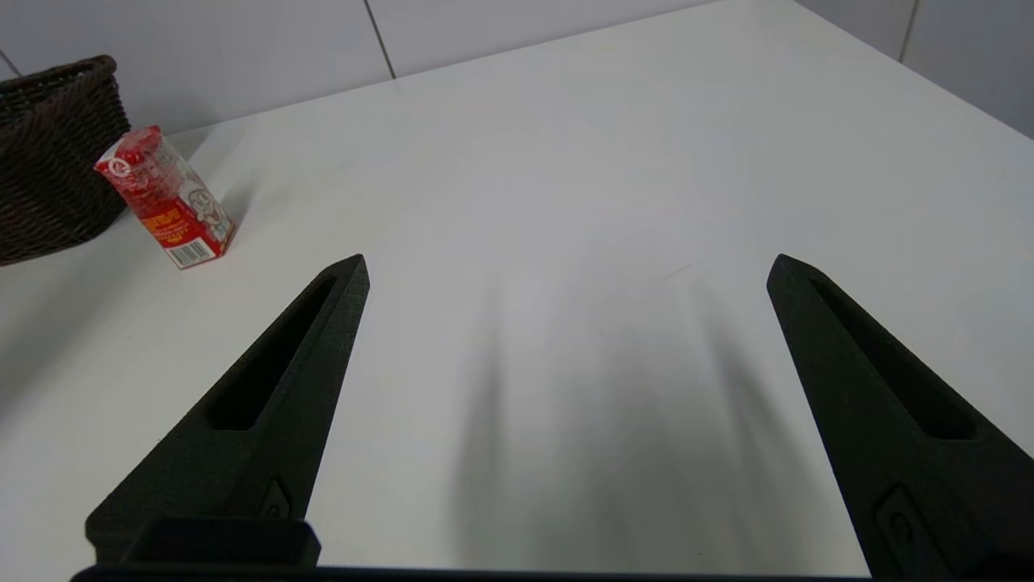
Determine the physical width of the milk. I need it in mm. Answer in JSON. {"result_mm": 48}
